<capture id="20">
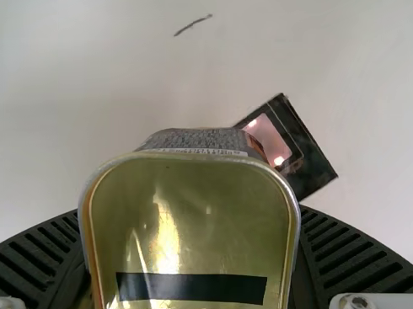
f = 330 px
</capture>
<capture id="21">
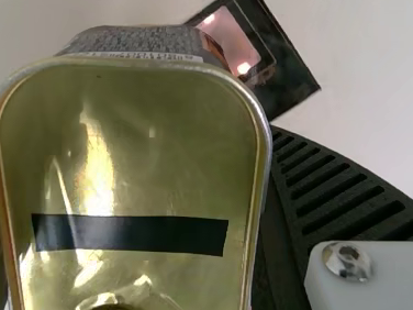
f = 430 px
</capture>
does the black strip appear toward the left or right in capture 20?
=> Left.
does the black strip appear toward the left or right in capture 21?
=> Left.
